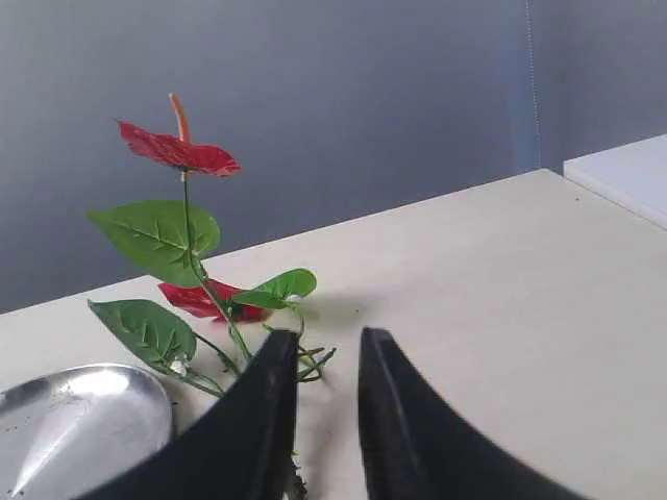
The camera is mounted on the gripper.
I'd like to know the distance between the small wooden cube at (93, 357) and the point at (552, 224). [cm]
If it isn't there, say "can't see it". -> can't see it
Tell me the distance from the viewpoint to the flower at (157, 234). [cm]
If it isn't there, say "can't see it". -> Along the camera's viewing axis, the flower at (157, 234) is 44.3cm out.
